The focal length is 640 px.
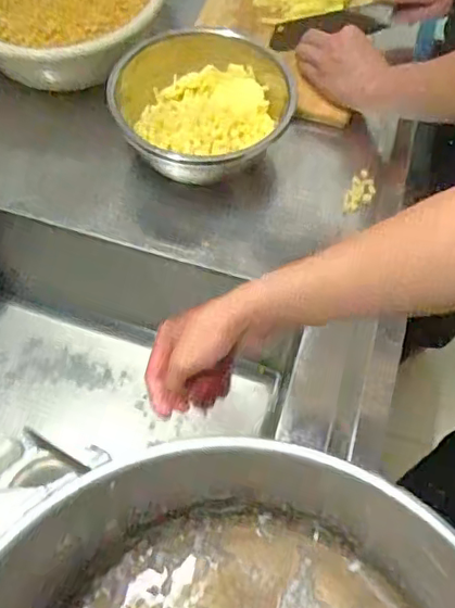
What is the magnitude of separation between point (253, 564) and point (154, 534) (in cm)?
9.0

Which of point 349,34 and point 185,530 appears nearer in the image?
point 185,530

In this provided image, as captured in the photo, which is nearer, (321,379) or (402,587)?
(402,587)

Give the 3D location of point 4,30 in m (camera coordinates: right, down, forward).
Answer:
(-0.283, -0.347, 0.792)

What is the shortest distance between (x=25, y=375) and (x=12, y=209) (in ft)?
0.86

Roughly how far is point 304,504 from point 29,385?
0.49 metres

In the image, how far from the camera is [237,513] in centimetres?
57.7

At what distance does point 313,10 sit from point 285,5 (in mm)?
40

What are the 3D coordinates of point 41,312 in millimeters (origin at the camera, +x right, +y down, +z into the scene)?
(-274, 12, 936)

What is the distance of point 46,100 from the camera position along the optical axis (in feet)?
2.72

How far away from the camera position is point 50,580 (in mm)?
557

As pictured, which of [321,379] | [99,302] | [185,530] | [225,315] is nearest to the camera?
[225,315]

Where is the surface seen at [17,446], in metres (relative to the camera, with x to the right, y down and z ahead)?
(-0.139, 0.095, 0.426)

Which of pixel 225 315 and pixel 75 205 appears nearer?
pixel 225 315

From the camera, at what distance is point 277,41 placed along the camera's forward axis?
831mm

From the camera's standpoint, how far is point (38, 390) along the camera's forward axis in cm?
89.5

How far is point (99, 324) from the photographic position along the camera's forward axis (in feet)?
3.08

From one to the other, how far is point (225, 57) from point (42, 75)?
0.23 metres

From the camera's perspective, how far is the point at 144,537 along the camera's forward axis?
573mm

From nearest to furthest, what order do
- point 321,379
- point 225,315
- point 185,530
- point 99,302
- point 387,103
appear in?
point 225,315, point 185,530, point 321,379, point 387,103, point 99,302

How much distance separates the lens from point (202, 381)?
1.875 ft

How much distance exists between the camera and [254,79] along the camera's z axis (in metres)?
0.79

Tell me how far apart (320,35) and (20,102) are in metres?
0.40
